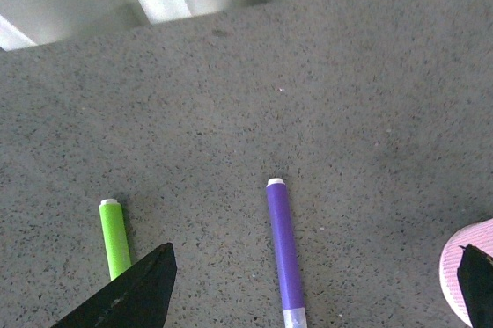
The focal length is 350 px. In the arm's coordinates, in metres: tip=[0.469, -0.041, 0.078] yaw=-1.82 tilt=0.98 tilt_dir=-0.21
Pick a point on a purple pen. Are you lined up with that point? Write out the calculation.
Purple pen: pixel (283, 251)
Spot straight below the gripper: (303, 316)
Gap right in the image ~ -0.014 m
Gap up in the image ~ 0.045 m
Image right, in the arm's axes = (cos(yaw), sin(yaw)) = (cos(-1.82), sin(-1.82)) = (-0.247, -0.969)
Image up, in the arm's axes = (-sin(yaw), cos(yaw)) = (0.969, -0.247)
Move = gap right * image right + gap up * image up = -0.014 * (-0.247, -0.969) + 0.045 * (0.969, -0.247) = (0.047, 0.002) m
Target = tip + move = (0.469, -0.041) + (0.047, 0.002) = (0.516, -0.039) m
Distance to move = sqrt(0.047**2 + 0.002**2) = 0.047 m
Lined up (within 0.02 m)? 0.047 >= 0.02, so no
